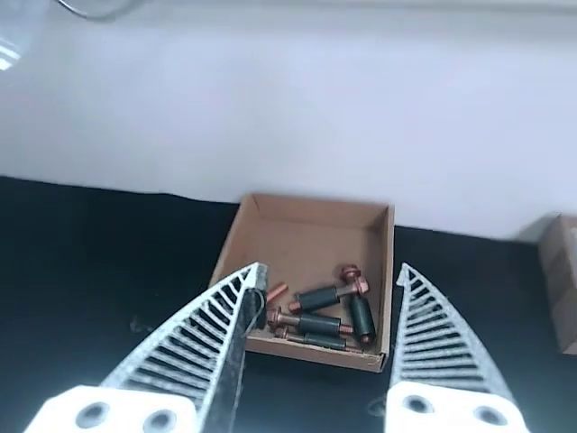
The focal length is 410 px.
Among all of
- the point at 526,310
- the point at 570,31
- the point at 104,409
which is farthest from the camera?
the point at 526,310

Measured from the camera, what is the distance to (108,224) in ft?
1.604

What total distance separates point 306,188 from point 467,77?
0.192 meters

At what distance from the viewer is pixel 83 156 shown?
49.5cm

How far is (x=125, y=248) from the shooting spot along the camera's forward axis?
1.509ft

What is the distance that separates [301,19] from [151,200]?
0.297m

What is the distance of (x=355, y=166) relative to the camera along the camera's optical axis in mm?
408

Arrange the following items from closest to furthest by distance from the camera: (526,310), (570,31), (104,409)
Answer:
1. (104,409)
2. (570,31)
3. (526,310)

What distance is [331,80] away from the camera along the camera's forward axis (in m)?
0.342

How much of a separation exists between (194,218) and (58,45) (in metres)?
0.216

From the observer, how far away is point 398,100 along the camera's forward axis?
1.124 feet

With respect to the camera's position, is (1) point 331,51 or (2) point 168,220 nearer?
(1) point 331,51

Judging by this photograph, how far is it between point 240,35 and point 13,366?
0.363 meters

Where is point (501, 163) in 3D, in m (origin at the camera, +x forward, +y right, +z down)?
(0.368, 0.193, -0.041)

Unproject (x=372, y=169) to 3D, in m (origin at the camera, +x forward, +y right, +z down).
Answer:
(0.406, 0.086, -0.040)

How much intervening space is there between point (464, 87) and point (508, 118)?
4.8cm

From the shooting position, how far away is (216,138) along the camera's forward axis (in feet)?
1.387

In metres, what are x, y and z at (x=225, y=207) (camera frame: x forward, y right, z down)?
(0.485, -0.071, -0.003)

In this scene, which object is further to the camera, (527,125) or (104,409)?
(527,125)

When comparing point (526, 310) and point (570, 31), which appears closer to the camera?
point (570, 31)

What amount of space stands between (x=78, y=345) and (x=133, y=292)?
6.7cm

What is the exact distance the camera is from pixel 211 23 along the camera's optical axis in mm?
325

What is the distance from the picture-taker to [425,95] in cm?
33.3
